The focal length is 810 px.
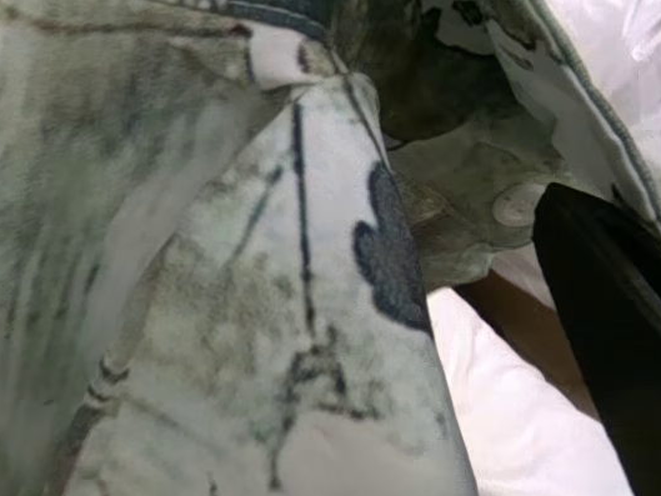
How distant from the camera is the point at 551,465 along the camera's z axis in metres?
0.561

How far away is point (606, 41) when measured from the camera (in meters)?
0.970

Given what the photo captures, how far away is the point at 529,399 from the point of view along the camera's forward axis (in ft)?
1.965

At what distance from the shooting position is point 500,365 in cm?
60.6
